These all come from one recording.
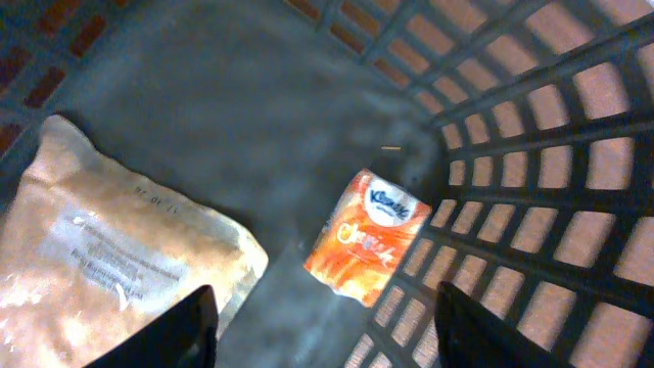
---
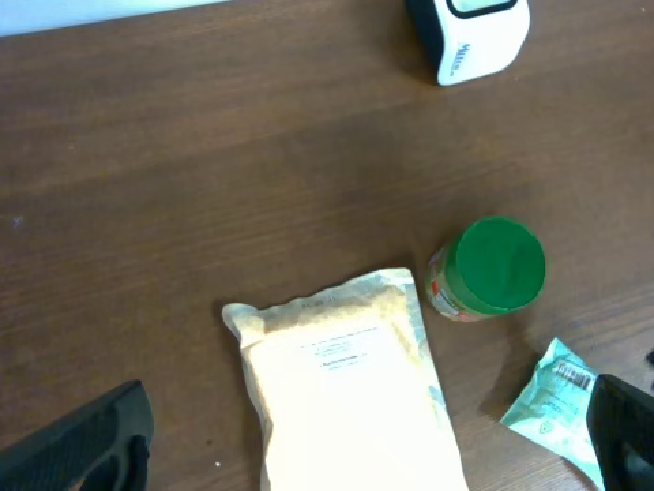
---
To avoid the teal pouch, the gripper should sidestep left.
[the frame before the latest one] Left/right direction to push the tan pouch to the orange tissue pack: right.
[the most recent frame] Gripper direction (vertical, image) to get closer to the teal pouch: down.
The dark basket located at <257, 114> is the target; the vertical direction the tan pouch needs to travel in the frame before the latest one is up.
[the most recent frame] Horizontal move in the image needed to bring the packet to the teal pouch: right.
